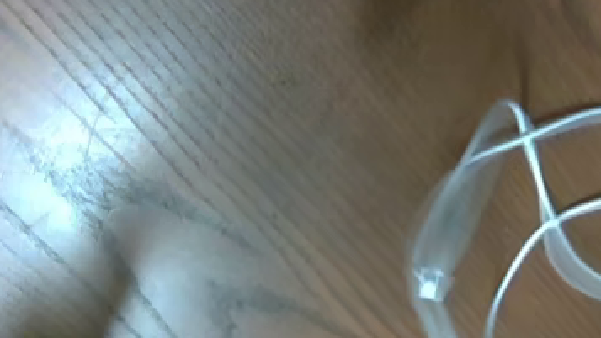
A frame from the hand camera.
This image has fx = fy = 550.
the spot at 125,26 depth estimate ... 243 mm
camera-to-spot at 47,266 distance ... 282 mm
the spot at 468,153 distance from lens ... 263 mm
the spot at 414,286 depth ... 288 mm
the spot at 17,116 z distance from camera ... 256 mm
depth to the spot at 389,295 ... 289 mm
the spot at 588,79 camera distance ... 252 mm
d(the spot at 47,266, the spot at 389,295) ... 178 mm
